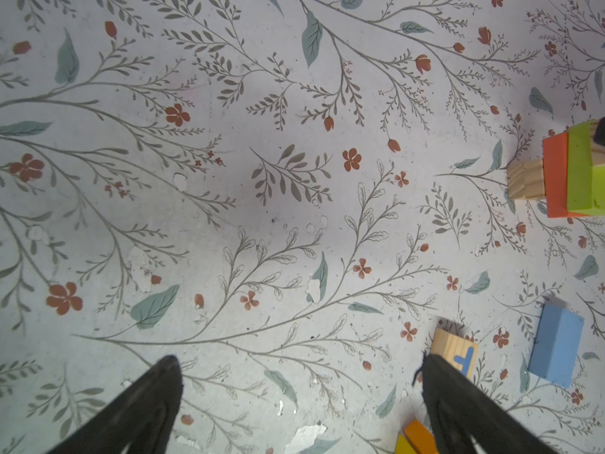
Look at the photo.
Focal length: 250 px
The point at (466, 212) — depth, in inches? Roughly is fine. 9
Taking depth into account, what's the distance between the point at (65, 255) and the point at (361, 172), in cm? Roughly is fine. 20
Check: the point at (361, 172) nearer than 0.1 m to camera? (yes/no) no
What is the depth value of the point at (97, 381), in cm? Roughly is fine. 16
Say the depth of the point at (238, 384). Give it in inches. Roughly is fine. 7
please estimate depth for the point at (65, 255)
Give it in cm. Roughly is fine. 16
